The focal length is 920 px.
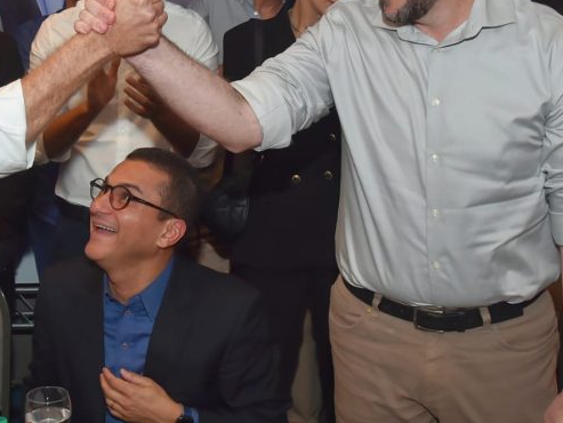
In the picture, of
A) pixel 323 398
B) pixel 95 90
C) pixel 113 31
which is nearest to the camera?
pixel 113 31

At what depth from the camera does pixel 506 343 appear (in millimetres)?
2292

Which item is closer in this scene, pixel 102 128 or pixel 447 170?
pixel 447 170

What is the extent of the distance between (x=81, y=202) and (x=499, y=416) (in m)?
1.54

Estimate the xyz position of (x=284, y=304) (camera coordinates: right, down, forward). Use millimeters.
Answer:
(10, 328, 3265)

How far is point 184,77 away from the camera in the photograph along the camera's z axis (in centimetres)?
200

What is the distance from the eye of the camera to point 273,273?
3229 millimetres

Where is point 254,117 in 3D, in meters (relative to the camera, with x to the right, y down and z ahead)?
(-0.06, -0.22, 2.12)

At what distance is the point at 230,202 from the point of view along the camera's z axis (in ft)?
10.4

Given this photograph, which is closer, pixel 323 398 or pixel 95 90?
pixel 95 90

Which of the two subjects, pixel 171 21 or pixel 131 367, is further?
pixel 171 21

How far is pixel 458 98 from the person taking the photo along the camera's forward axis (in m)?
2.16

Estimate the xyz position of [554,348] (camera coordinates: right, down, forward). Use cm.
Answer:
(68, 34, 240)

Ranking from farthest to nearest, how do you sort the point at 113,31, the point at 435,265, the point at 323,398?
the point at 323,398 → the point at 435,265 → the point at 113,31

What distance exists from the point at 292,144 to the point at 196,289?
0.87 meters

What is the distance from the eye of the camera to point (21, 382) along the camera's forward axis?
3968 millimetres

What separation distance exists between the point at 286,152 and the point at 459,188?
1.06 m

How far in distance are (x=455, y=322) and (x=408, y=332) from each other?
113 mm

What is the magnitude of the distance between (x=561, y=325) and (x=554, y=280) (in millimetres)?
392

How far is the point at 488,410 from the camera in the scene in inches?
92.0

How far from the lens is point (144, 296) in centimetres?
246

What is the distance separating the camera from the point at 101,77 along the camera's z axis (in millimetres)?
2798

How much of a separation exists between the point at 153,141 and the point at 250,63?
1.49 feet
